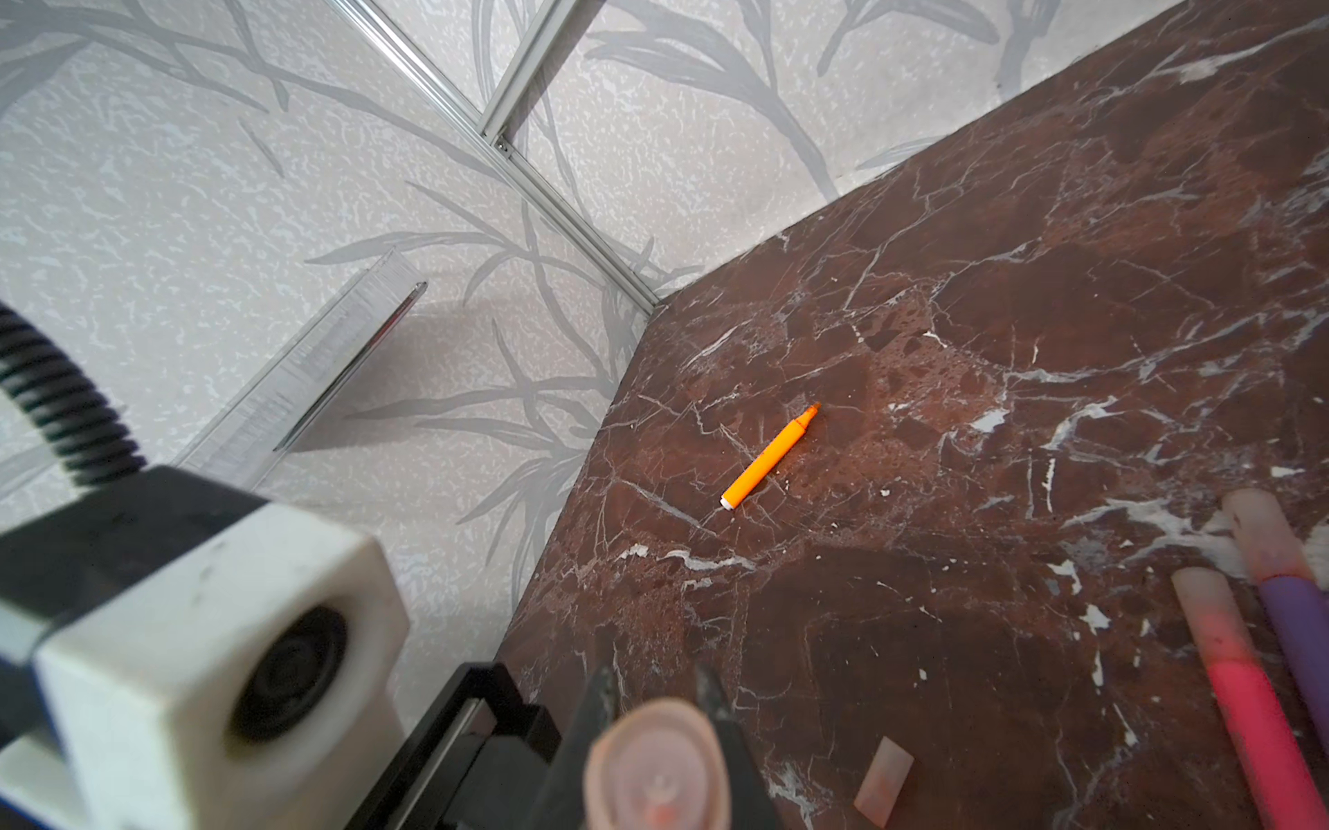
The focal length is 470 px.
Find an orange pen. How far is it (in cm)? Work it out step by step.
Location: (791, 434)
Edge pixels: (724, 506), (819, 404)
Size in the image = sqrt((819 - 724)**2 + (506 - 404)**2) = 139 px
Physical size ~ 12.2 cm
Depth = focal length * physical size / size in the image = 470 * 12.2 / 139 = 41.3 cm
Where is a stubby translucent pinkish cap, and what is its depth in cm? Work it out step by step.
Location: (657, 779)
Edge pixels: (587, 764), (723, 764)
Size in the image = 723 - 587 = 136 px
Physical size ~ 2.0 cm
Depth = focal length * physical size / size in the image = 470 * 2.0 / 136 = 6.9 cm
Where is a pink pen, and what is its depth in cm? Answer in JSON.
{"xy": [1197, 583], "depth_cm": 19.5}
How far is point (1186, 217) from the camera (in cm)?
29.0
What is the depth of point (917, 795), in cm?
23.3
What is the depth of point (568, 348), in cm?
83.1
